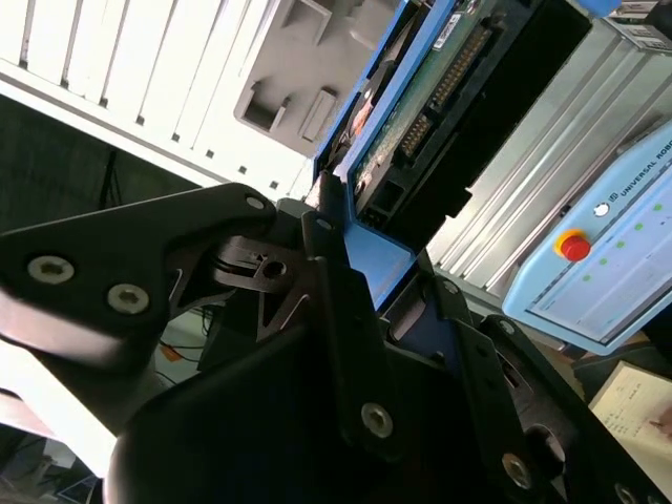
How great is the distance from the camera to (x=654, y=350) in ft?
2.31

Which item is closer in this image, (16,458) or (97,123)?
(97,123)

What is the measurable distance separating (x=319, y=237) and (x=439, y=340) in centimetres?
4.1

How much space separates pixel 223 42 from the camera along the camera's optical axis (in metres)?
0.41

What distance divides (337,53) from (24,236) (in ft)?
1.28

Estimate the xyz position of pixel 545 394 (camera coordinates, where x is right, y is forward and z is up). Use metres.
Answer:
(0.054, 0.105, -0.037)

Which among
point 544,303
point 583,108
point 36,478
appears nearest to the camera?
point 583,108

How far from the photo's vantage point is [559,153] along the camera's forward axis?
472 mm

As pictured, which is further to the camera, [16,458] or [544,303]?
[16,458]

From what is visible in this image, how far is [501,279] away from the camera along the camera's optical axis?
0.56 metres

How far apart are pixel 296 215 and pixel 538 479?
0.09m

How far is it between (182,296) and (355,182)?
0.268ft

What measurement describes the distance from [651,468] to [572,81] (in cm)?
78.3

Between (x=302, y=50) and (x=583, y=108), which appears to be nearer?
(x=302, y=50)

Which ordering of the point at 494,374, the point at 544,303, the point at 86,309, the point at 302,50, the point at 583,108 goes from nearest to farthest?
the point at 86,309, the point at 494,374, the point at 302,50, the point at 583,108, the point at 544,303

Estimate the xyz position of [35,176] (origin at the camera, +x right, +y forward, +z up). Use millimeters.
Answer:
(-972, 1335, 233)

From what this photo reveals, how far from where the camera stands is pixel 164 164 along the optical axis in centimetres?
47.1

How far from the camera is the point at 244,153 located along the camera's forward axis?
46.9 cm

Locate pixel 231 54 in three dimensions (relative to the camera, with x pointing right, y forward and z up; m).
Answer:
(-0.104, 0.415, 0.195)

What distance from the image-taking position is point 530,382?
109 millimetres

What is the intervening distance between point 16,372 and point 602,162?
56.0cm

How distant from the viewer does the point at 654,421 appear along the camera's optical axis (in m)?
0.73

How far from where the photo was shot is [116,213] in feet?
0.28
